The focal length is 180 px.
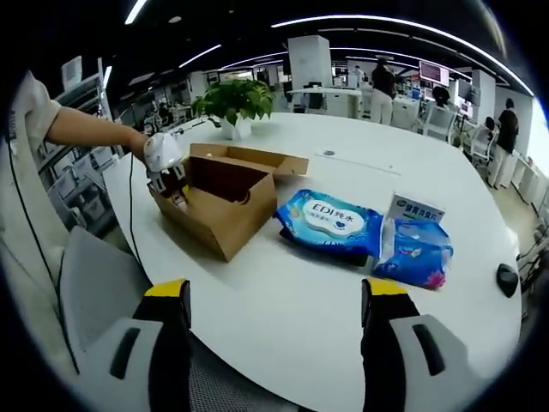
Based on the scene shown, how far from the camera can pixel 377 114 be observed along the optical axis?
7.030 feet

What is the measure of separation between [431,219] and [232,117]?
710mm

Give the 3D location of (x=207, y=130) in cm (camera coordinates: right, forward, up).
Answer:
(-44.9, 106.2, 47.3)

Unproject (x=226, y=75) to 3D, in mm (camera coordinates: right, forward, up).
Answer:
(-1713, 5063, 4473)

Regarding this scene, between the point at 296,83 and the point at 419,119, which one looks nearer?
the point at 419,119

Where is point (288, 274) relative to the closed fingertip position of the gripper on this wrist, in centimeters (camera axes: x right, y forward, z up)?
(0.9, 13.2, -5.3)

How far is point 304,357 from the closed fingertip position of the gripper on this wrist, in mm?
139

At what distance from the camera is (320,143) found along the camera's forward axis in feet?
2.103

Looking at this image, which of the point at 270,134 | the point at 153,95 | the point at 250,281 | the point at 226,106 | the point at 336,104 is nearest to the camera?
the point at 250,281

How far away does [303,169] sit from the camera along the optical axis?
0.420m

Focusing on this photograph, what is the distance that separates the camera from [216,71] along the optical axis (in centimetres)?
490.2

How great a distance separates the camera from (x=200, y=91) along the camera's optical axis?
5.182 metres

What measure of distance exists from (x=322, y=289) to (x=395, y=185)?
340mm

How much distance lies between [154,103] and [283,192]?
6.705 m

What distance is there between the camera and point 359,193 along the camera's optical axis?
38.9 cm

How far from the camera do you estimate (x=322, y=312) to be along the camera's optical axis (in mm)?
204

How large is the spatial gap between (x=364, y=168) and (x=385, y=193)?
0.123m

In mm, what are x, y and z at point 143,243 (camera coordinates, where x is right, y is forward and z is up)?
(-311, 336, -95)

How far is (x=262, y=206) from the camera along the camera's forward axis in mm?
325

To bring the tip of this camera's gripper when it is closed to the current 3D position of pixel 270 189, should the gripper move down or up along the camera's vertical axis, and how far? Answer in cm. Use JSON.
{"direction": "up", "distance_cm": 8.0}

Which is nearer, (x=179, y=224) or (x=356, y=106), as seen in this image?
(x=179, y=224)

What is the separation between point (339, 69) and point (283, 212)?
6.318 meters

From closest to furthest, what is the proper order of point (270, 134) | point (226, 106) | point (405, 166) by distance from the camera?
point (405, 166) → point (226, 106) → point (270, 134)

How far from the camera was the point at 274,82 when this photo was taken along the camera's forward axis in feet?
16.770

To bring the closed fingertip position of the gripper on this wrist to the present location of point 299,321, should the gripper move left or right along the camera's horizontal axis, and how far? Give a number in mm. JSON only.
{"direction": "right", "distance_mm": 21}

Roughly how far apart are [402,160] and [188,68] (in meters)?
7.030
